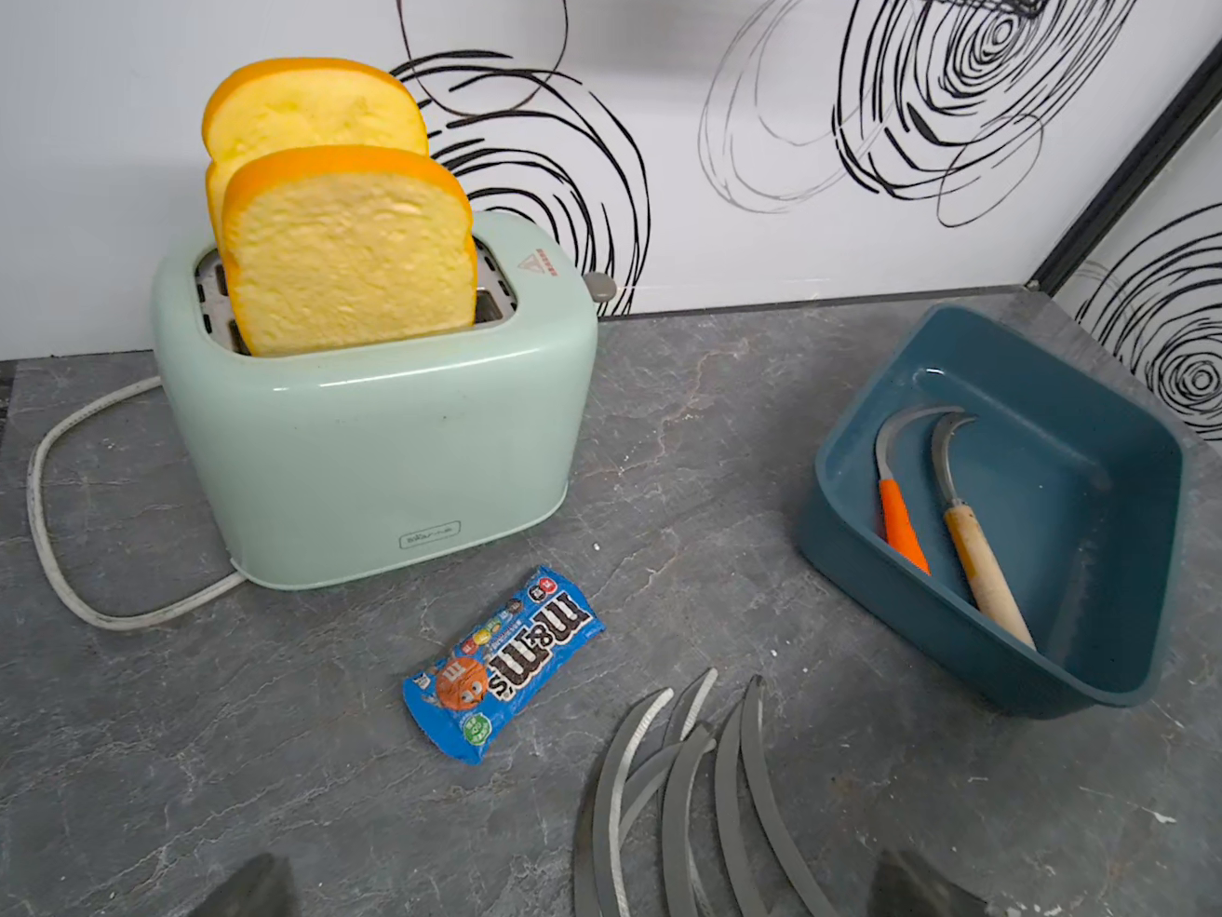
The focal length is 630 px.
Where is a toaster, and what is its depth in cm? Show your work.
Position in the image: (377, 456)
Opposite edges: (174, 417), (587, 385)
Size in pixels = sqrt((587 - 174)^2 + (417 - 385)^2) = 414 px
True size ≈ 20.6 cm
Distance = focal length * true size / size in pixels = 630 * 20.6 / 414 = 31.3 cm
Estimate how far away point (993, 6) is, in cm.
37.4
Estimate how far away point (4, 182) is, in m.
0.410
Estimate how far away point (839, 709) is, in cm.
42.0
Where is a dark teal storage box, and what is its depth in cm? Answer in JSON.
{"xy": [1066, 464], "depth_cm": 60.4}
